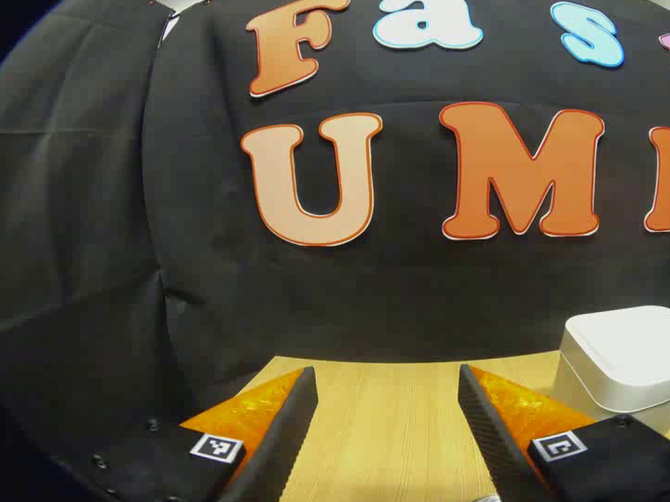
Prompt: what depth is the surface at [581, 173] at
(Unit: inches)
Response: Approx. 17.0 in

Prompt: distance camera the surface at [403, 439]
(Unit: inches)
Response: Approx. 15.9 in

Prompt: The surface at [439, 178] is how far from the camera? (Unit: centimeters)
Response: Approx. 52.0 cm

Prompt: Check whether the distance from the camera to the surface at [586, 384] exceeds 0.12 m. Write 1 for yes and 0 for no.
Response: 1

